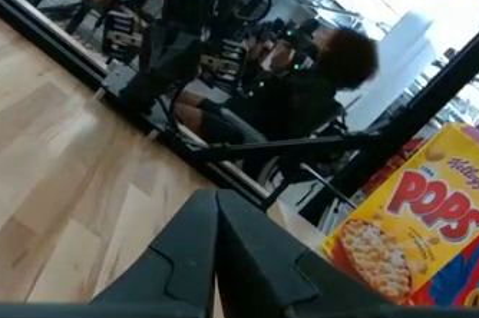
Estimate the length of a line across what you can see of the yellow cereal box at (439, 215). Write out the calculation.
Physical size ≈ 6.5 cm
Edges: (400, 168), (464, 245)
Apparent size = √((464 − 400)² + (245 − 168)²) = 100 px
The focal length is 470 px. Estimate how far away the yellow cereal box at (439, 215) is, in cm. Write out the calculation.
Depth = focal length × physical size / apparent size = 470 × 6.5 / 100 = 30.6 cm
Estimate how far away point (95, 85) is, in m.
0.76
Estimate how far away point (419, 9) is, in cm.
470.7
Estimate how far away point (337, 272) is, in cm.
6.6
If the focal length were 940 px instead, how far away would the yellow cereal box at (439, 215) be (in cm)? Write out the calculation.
Depth = focal length × physical size / apparent size = 940 × 6.5 / 100 = 61.1 cm
